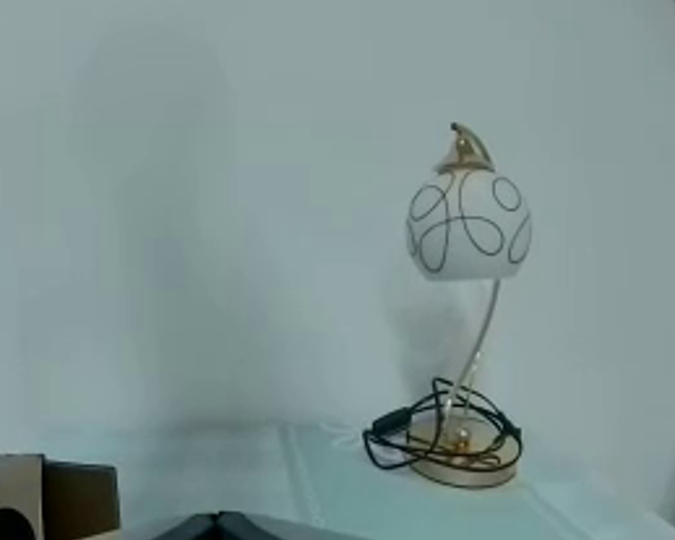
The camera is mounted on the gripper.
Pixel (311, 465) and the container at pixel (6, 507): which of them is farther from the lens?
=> pixel (311, 465)
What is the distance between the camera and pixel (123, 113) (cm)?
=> approx. 53.9 centimeters
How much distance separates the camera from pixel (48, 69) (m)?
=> approx. 0.507 meters
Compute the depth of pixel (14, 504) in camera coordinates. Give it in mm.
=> approx. 133 millimeters
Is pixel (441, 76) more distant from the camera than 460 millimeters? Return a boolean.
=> true
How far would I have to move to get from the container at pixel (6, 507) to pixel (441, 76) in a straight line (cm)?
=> approx. 75.3 centimeters
